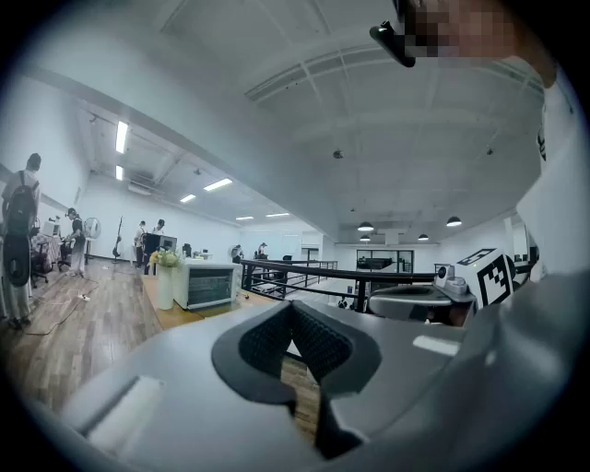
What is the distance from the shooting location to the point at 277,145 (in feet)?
7.399

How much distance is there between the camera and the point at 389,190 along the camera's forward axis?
382.9 centimetres

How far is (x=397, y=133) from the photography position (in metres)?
1.870

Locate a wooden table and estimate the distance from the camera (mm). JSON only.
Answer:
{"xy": [175, 319], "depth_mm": 492}

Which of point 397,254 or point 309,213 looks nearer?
point 309,213

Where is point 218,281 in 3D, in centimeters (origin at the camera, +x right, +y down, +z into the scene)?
(-46.3, 29.8, 78.6)

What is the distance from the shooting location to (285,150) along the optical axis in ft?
8.180

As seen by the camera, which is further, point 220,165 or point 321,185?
point 321,185

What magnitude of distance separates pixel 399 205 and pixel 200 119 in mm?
6291

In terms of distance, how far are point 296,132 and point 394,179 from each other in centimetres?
297.8

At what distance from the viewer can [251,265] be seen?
5.852 ft

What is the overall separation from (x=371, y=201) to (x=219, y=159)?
509.8 centimetres

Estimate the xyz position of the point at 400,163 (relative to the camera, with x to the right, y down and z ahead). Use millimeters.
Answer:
(2596, -1691, 2614)

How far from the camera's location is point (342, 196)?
4797 millimetres

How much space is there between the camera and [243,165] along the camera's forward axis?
169.4cm

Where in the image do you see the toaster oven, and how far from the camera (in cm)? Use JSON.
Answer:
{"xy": [208, 283], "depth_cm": 72.7}

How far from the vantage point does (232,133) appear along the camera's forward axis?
1458 mm

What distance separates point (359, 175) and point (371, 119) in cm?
177.9

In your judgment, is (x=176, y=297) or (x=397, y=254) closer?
(x=176, y=297)
